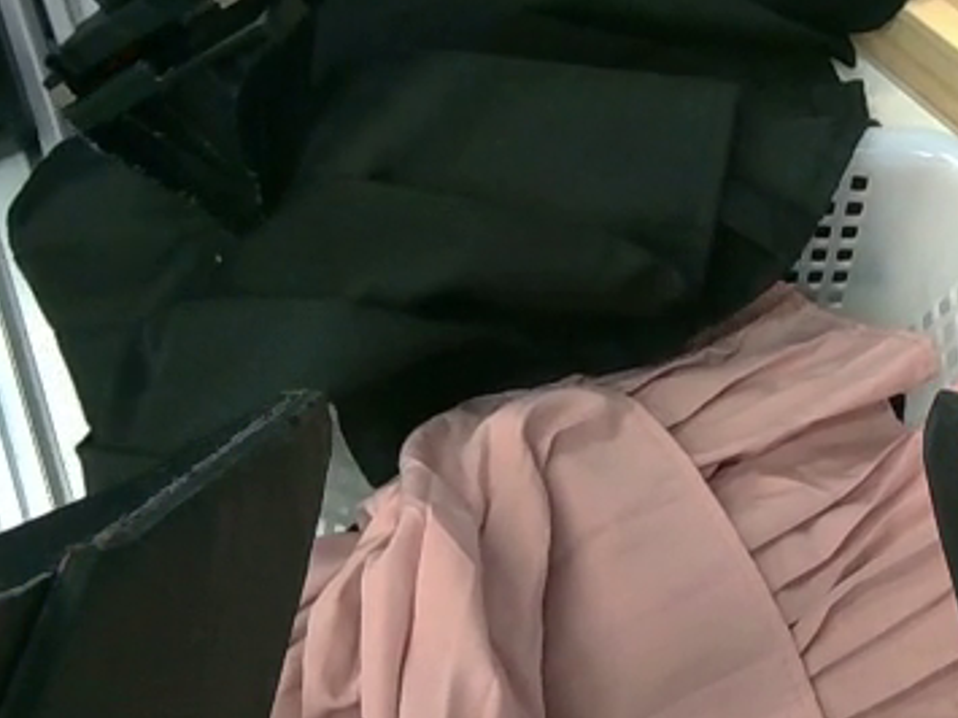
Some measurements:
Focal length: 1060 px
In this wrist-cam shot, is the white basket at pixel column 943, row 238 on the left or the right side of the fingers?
Right.
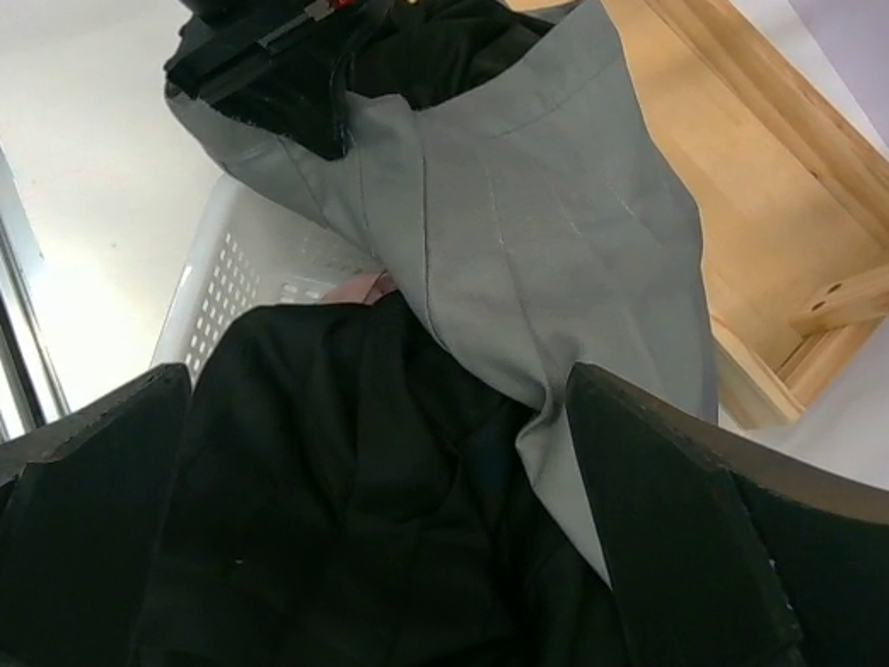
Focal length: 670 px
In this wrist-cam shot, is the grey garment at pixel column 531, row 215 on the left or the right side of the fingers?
Right.
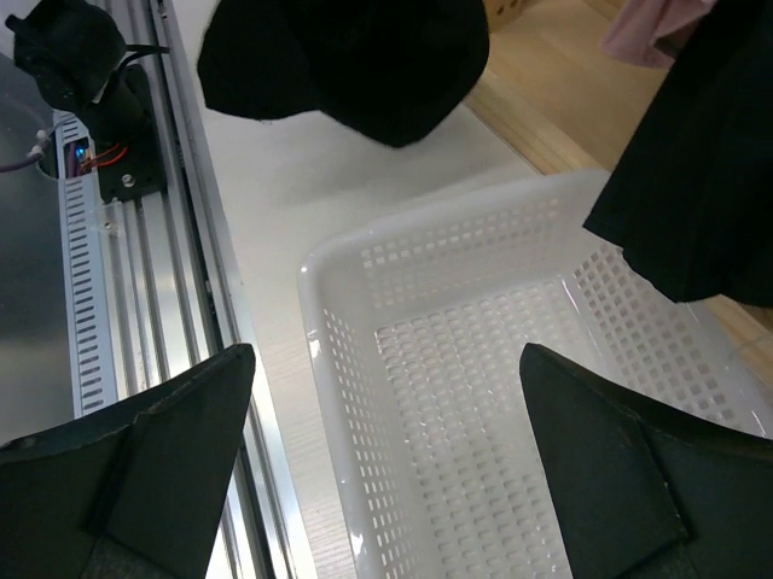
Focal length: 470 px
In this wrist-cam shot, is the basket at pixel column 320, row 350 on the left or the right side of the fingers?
Left.
